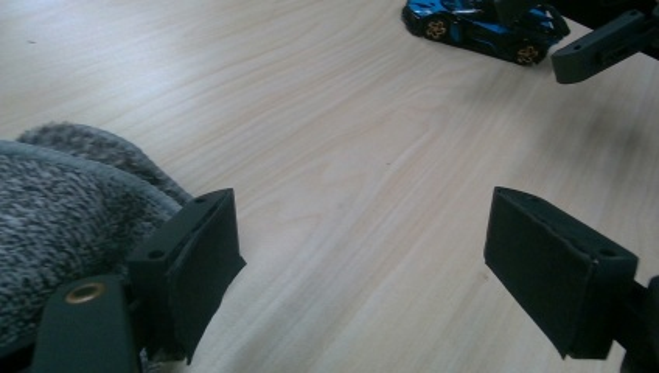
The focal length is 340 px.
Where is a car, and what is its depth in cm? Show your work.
Pixel: (533, 28)
Edge pixels: (409, 32), (569, 32)
Size in pixels = 569 − 409 = 160 px
Physical size ≈ 14.2 cm
Distance = focal length × physical size / size in pixels = 340 × 14.2 / 160 = 30.2 cm
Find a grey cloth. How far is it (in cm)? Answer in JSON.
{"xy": [90, 198], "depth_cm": 11.8}
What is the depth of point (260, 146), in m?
0.209
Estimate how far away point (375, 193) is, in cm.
20.2
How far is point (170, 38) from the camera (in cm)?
25.7
